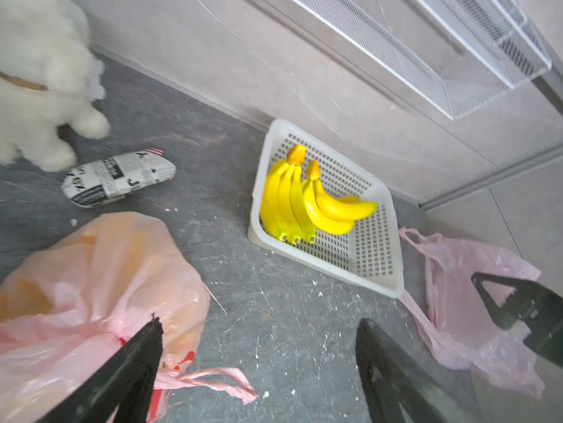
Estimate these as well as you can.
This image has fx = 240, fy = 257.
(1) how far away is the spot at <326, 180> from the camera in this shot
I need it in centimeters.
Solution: Roughly 60.0 cm.
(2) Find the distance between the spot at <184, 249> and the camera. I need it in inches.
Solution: Roughly 15.4 in.
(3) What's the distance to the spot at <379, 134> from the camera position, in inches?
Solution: Roughly 26.3 in.
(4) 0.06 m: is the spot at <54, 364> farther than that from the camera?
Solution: Yep.
